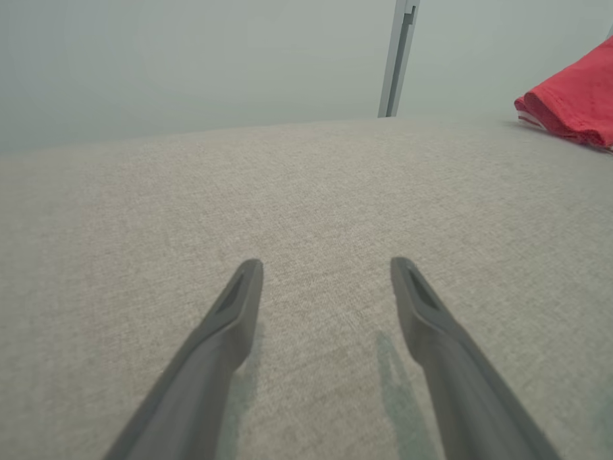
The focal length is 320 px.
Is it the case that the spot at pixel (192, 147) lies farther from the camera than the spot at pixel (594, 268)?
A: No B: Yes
B
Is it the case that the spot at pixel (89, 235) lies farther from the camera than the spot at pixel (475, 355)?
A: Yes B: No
A
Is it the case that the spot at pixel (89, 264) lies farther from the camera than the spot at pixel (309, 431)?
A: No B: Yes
B
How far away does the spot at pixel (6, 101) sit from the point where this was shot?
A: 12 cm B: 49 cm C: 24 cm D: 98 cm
B
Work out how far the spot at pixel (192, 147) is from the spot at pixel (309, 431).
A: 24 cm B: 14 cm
A
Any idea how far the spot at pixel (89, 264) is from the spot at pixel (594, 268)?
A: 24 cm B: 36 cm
A
